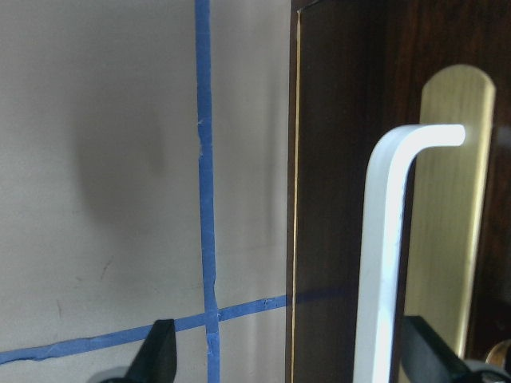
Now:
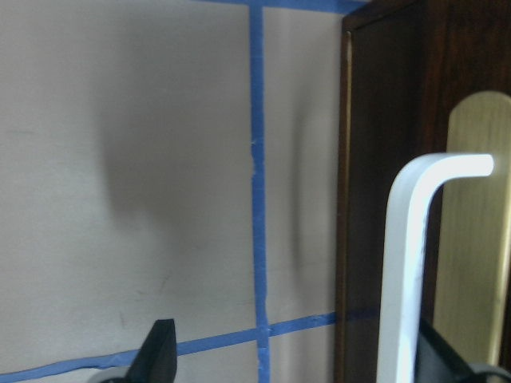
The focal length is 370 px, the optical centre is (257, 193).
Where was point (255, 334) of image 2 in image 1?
[203, 319]
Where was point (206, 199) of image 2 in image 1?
[150, 181]
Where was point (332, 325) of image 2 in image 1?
[283, 308]
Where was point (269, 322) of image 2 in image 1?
[218, 307]
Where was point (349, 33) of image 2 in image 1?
[298, 12]
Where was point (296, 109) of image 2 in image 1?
[245, 89]
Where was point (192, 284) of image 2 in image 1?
[136, 269]
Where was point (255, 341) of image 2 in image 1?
[203, 327]
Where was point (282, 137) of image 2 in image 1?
[230, 118]
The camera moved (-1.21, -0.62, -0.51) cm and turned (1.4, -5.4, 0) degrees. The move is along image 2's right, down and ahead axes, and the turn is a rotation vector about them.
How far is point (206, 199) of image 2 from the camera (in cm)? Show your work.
Same point in image 1: (150, 181)
Lens distortion: small
Corrected for the turn = (150, 181) rotated by (-1.4, 5.4, 0) degrees = (187, 190)
Disparity in x = 187 - 206 = -19 px
Pixels from centre = 187 - 257 = -70 px
Depth = (focal length * move right - pixels from centre * move ahead) / disparity = (370 * (-1.21) - (-70) * (-0.51)) / (-19) = (-447.7 - 35.7) / (-19) = -483.4 / (-19) = 25.4 cm
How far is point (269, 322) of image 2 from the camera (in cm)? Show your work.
Same point in image 1: (218, 307)
Lens distortion: small
Corrected for the turn = (218, 307) rotated by (-1.4, 5.4, 0) degrees = (253, 316)
Disparity in x = 253 - 269 = -16 px
Pixels from centre = 253 - 257 = -4 px
Depth = (focal length * move right - pixels from centre * move ahead) / disparity = (370 * (-1.21) - (-4) * (-0.51)) / (-16) = (-447.7 - 2.04) / (-16) = -449.74 / (-16) = 28.1 cm
